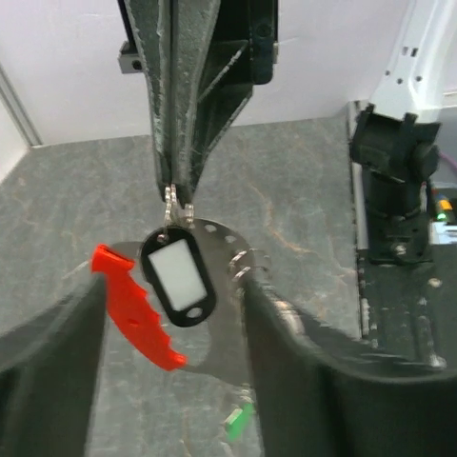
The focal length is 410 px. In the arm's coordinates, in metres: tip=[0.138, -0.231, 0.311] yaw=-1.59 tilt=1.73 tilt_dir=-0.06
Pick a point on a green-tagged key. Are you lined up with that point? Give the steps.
Green-tagged key: at (238, 419)
Where the gripper would land if lowered vertically: (186, 311)
Gap right in the picture ≈ -0.021 m, after correcting for the viewing angle (in raw pixels, the point is right of the landing spot)
Gap up in the picture ≈ 0.081 m, after correcting for the viewing angle (in raw pixels, the point is below the landing spot)
Picture right, in the arm's axes = (cos(yaw), sin(yaw)) = (cos(-1.59), sin(-1.59)) = (-0.019, -1.000)
Picture up, in the arm's axes = (-sin(yaw), cos(yaw)) = (1.000, -0.019)
Move = gap right × picture right + gap up × picture up = -0.021 × (-0.019, -1.000) + 0.081 × (1.000, -0.019) = (0.081, 0.019) m
Target = tip + move = (0.138, -0.231) + (0.081, 0.019) = (0.219, -0.212) m
Distance to move = √(0.081² + 0.019²) = 0.083 m
Lined up (within 0.02 m)? 0.083 ≥ 0.02, so no
